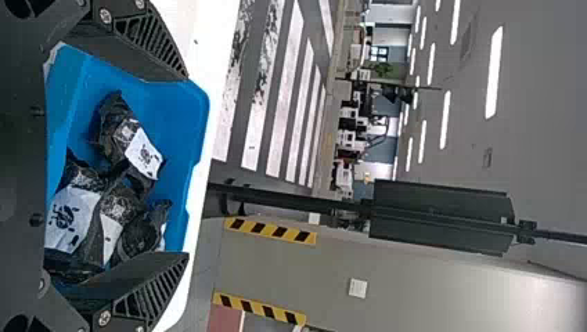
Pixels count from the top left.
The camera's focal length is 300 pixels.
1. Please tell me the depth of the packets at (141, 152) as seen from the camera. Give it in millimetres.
419
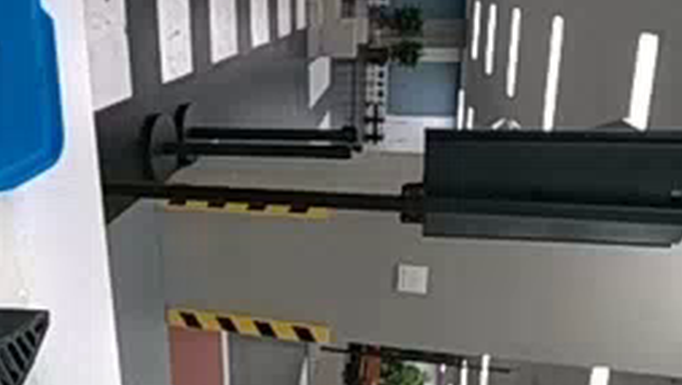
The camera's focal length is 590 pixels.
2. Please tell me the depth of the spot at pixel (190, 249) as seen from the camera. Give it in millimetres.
2704
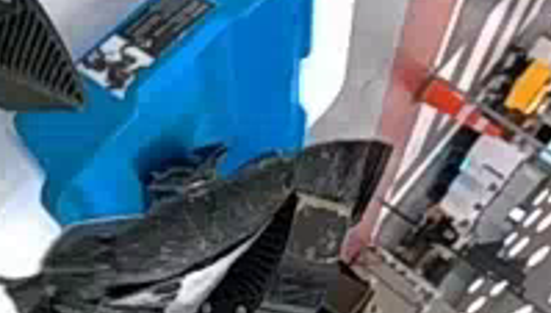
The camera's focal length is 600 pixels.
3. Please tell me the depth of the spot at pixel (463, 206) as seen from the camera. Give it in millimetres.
8482
